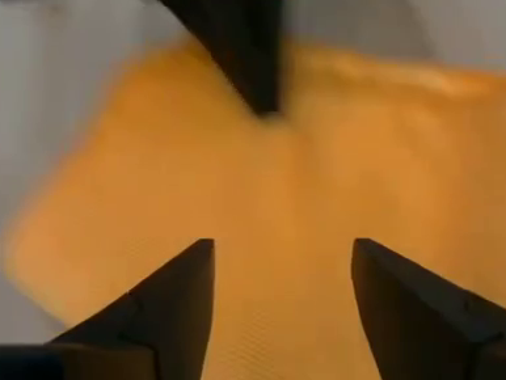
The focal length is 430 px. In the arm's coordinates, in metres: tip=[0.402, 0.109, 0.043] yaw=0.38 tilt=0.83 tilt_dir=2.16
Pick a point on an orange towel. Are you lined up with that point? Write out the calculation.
Orange towel: pixel (434, 160)
Going straight down, the gripper lands at: (312, 293)
Offset right in the picture ~ 0.051 m
Offset up in the picture ~ 0.049 m
Picture right, in the arm's axes = (cos(yaw), sin(yaw)) = (cos(0.38), sin(0.38)) = (0.929, 0.371)
Picture up, in the arm's axes = (-sin(yaw), cos(yaw)) = (-0.371, 0.929)
Move = offset right * picture right + offset up * picture up = 0.051 * (0.929, 0.371) + 0.049 * (-0.371, 0.929) = (0.029, 0.064) m
New position = tip + move = (0.402, 0.109) + (0.029, 0.064) = (0.431, 0.173) m
Distance to move = sqrt(0.029**2 + 0.064**2) = 0.070 m
Lined up (within 0.02 m)? 0.070 >= 0.02, so no
